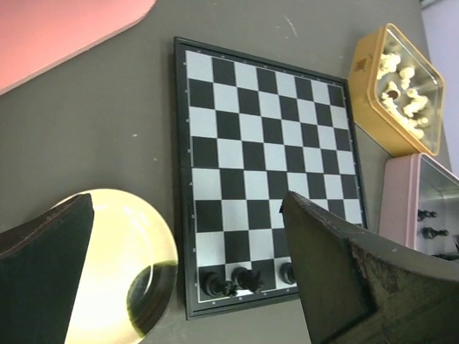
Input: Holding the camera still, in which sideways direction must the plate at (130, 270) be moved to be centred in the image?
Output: right
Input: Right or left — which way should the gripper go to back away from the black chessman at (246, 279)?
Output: left
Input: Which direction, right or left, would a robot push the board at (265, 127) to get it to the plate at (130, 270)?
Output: left
